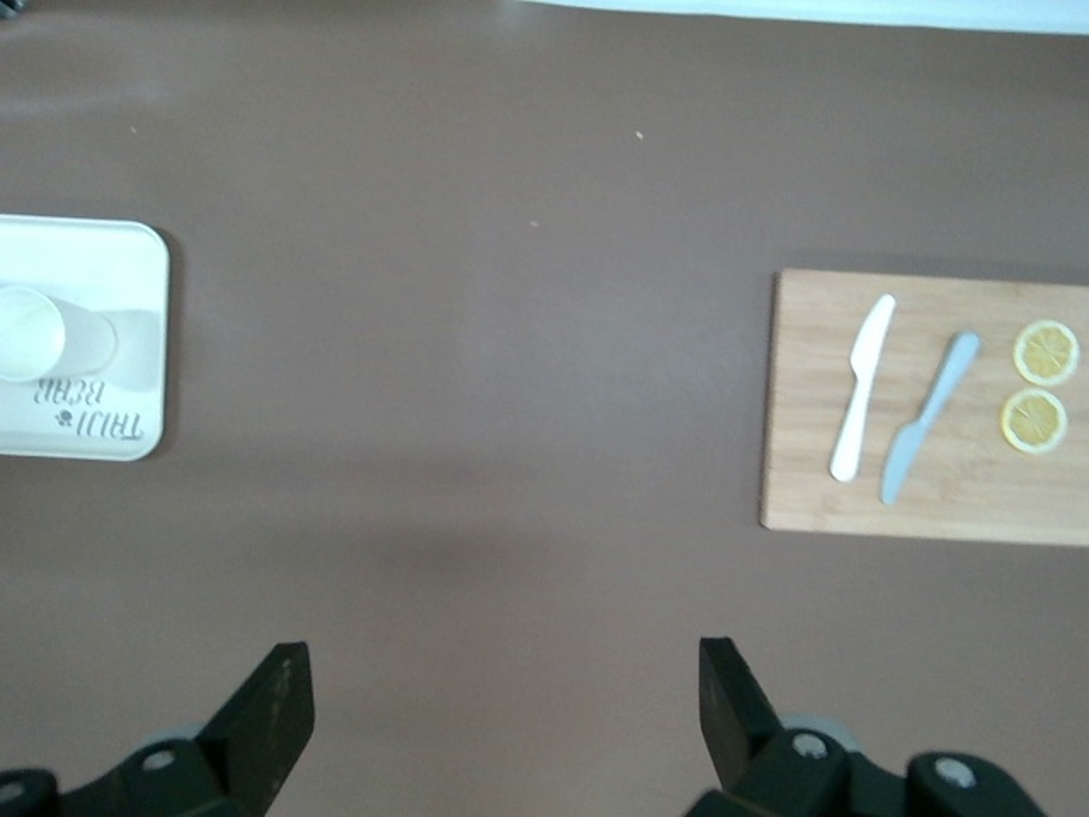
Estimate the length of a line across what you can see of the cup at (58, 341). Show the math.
True size ≈ 6.6 cm
Edge pixels: (58, 298), (58, 375)
Size in the image = 375 − 298 = 77 px
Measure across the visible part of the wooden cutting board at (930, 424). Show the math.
True size ≈ 23.8 cm
Edge pixels: (924, 537), (938, 279)
Size in the image = √((938 − 924)² + (537 − 279)²) = 258 px
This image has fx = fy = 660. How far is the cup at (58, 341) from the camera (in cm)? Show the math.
Distance from the camera = focal length × true size ÷ size in the image = 660 × 6.6 ÷ 77 = 56.6 cm
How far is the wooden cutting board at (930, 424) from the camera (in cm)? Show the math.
Distance from the camera = focal length × true size ÷ size in the image = 660 × 23.8 ÷ 258 = 60.9 cm
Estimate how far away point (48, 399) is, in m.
0.612
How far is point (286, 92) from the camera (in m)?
0.604
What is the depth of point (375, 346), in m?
0.612
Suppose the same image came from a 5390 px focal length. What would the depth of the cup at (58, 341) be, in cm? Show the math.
Distance from the camera = focal length × true size ÷ size in the image = 5390 × 6.6 ÷ 77 = 462.0 cm
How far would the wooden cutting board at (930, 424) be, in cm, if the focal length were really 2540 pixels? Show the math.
Distance from the camera = focal length × true size ÷ size in the image = 2540 × 23.8 ÷ 258 = 234.3 cm
